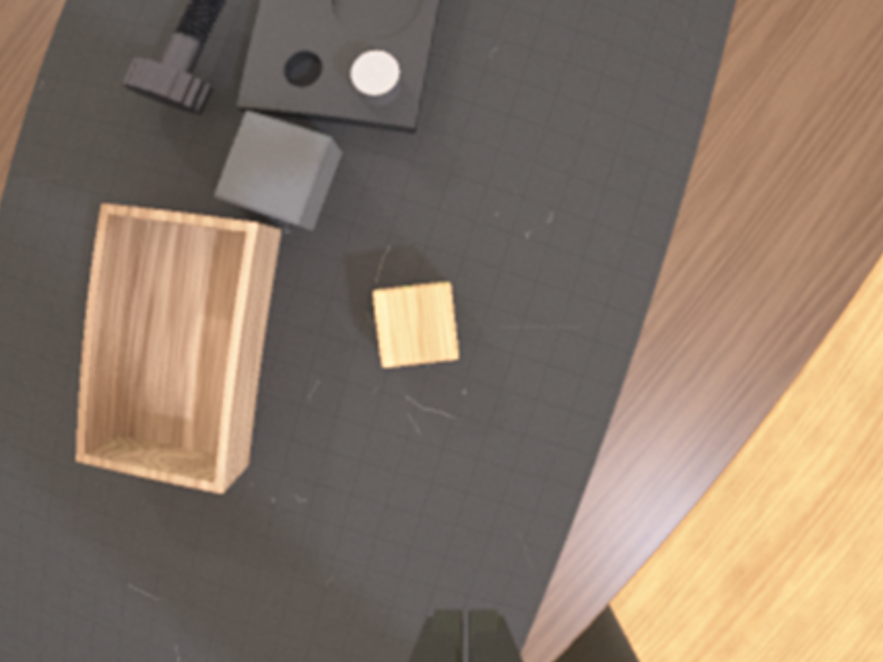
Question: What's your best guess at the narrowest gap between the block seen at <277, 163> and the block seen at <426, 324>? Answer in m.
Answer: 0.04

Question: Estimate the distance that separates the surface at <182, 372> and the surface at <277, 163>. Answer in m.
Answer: 0.10

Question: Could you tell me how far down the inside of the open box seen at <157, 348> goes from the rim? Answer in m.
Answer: 0.04

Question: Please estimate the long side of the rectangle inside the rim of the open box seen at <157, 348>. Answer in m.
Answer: 0.10

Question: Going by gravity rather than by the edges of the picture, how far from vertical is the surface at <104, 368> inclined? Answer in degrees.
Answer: 0

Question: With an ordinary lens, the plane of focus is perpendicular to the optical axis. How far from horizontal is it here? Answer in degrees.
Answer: 5

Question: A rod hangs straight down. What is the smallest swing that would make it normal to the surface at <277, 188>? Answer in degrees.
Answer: 0

